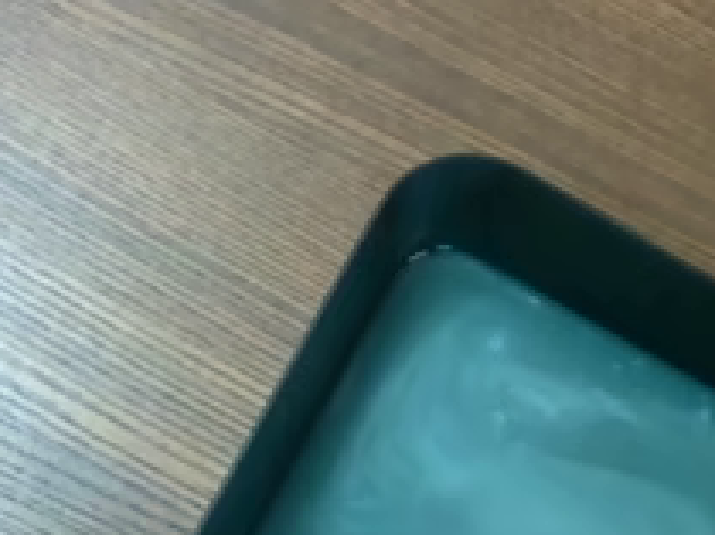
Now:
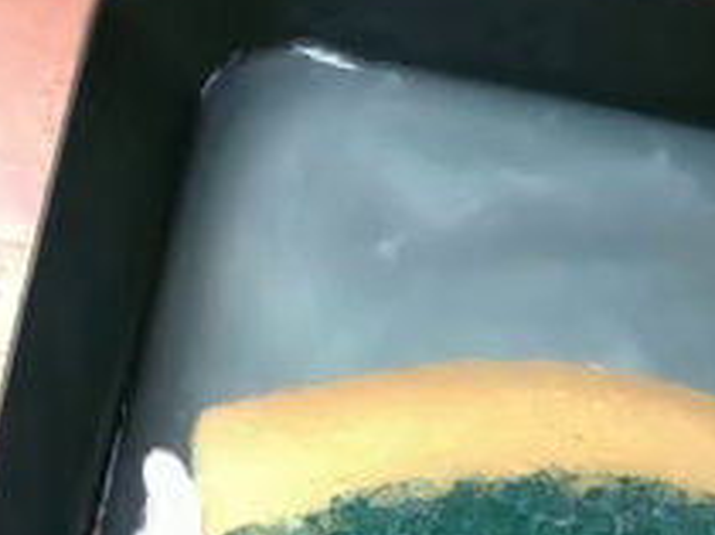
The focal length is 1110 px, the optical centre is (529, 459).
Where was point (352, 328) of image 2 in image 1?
[459, 468]
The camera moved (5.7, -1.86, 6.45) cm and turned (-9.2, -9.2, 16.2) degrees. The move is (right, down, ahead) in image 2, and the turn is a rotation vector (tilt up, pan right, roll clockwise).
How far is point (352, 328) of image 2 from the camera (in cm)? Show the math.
Same point in image 1: (459, 468)
Lens distortion: small
Without the rotation = (459, 468) rotated by (9.2, 9.2, -16.2) degrees = (616, 284)
Disparity in x = 616 − 352 = 264 px
Pixels from centre = 616 − 529 = 87 px
Depth = (focal length × move right − pixels from centre × move ahead) ÷ disparity = (1110 × 5.7 − 87 × 6.45) ÷ 264 = (6327 − 561.15) ÷ 264 = 5765.85 ÷ 264 = 21.8 cm
